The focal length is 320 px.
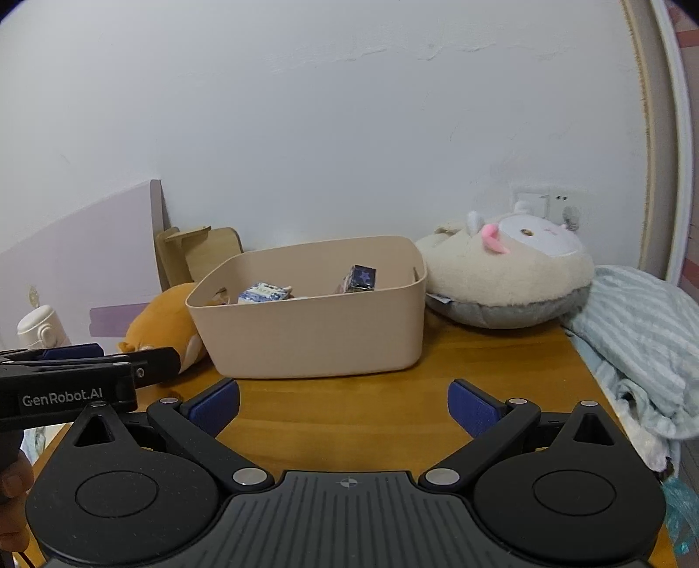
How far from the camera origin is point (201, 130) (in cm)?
59.5

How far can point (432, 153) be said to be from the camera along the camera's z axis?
56.9 centimetres

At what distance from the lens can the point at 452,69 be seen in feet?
1.576

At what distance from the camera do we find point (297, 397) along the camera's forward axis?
1.223 ft

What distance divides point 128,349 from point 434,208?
591 mm

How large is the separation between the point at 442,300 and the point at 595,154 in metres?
0.526

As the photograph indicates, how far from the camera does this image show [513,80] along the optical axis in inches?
18.33

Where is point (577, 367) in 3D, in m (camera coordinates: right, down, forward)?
(0.291, 0.077, 0.335)

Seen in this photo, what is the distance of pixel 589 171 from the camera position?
51.7 centimetres

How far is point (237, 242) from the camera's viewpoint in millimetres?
632

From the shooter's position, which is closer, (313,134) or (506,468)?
(506,468)

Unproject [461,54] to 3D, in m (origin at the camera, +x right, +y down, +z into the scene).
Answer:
(0.219, -0.486, 0.461)

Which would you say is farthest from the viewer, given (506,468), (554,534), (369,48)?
(369,48)

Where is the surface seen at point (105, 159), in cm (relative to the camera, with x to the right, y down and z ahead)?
(-66.1, -40.2, 63.8)

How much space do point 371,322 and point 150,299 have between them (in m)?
0.620

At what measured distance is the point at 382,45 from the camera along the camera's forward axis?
1.561 feet

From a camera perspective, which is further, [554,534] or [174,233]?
[174,233]

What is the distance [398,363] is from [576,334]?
30.5 cm

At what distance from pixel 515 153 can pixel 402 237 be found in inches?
13.00

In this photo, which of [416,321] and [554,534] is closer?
[554,534]

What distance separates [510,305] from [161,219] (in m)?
0.747

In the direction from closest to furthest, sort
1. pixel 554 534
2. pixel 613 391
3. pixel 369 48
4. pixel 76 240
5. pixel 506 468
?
pixel 554 534, pixel 506 468, pixel 613 391, pixel 369 48, pixel 76 240

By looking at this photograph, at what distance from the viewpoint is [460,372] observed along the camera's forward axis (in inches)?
14.76
